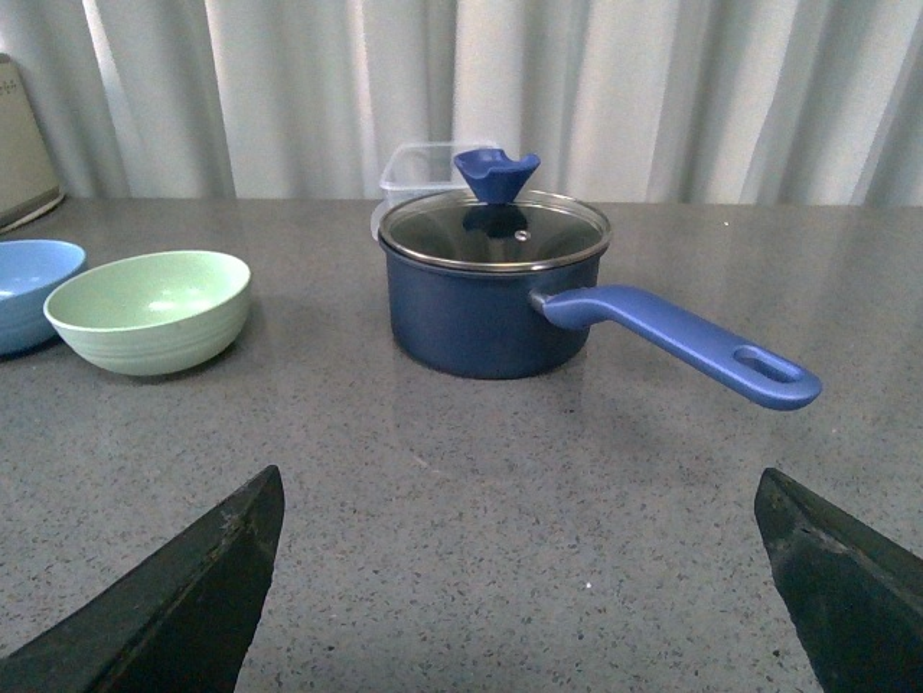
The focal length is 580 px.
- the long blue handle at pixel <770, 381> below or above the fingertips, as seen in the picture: above
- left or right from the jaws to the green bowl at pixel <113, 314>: left
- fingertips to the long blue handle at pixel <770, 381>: 18.0 centimeters
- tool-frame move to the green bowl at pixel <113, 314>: left by 27.9 centimeters, down by 12.4 centimeters and forward by 32.0 centimeters
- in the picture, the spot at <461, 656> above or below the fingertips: below
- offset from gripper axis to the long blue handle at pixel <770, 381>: right by 11.9 centimeters and down by 5.8 centimeters
